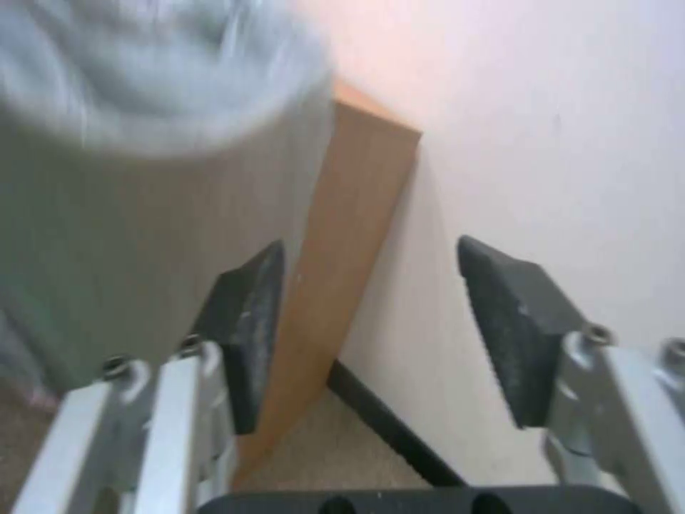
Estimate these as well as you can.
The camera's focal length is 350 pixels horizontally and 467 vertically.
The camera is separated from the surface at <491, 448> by 63 centimeters.
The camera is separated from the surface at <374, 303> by 69 centimeters.
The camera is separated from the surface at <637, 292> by 51 centimeters.
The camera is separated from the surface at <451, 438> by 66 centimeters.
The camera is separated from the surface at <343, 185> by 41 centimeters.
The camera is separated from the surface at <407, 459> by 70 centimeters.
